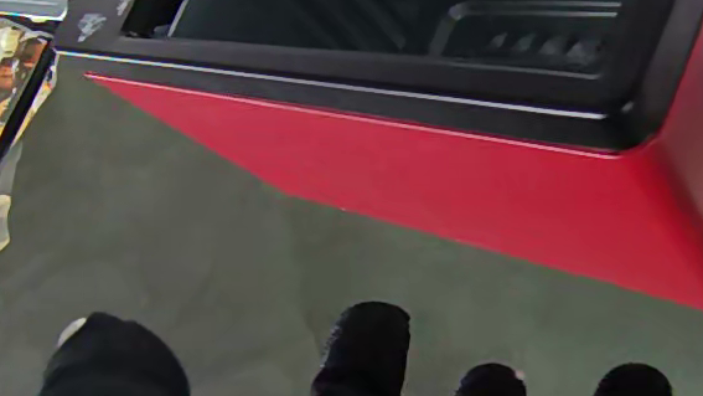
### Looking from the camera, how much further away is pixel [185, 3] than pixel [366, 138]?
The distance from the camera to pixel [185, 3] minus the distance to pixel [366, 138] comes out to 9.0cm.

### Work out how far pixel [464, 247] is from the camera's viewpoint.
The distance between the camera and pixel [464, 247] comes out to 65.9cm.

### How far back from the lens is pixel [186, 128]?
The distance from the camera to pixel [186, 128] is 41.4cm.

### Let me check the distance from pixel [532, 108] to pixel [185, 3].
distance from pixel [532, 108] to pixel [185, 3] is roughly 23.0cm

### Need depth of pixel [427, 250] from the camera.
In this image, the depth of pixel [427, 250] is roughly 68.0cm.

